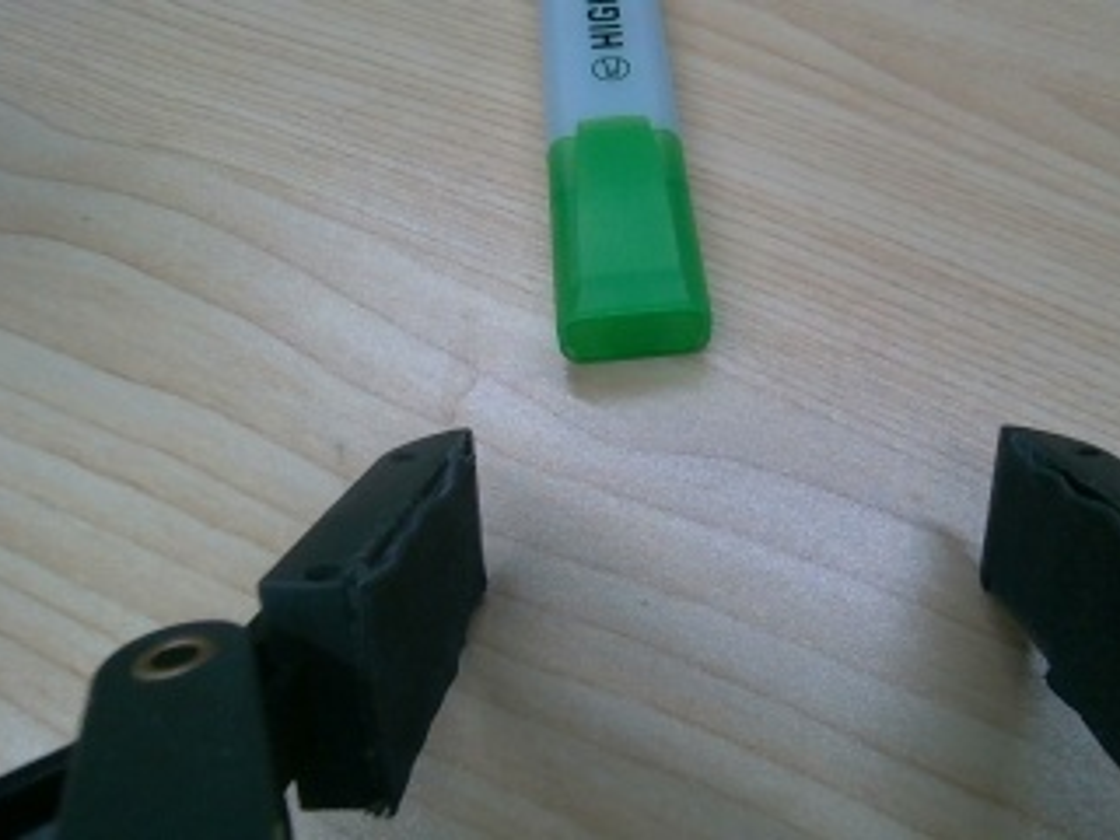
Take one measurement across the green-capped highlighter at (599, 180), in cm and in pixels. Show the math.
Physical span ≈ 2.2 cm
Opposite edges: (551, 183), (683, 175)
Span in pixels = √((683 − 551)² + (183 − 175)²) = 132 px
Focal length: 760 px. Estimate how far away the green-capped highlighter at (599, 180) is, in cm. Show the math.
Depth = focal length × physical span ÷ span in pixels = 760 × 2.2 ÷ 132 = 12.7 cm
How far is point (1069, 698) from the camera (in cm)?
7.7
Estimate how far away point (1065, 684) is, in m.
0.077
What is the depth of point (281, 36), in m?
0.169
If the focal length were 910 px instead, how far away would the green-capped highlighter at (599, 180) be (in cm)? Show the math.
Depth = focal length × physical span ÷ span in pixels = 910 × 2.2 ÷ 132 = 15.2 cm
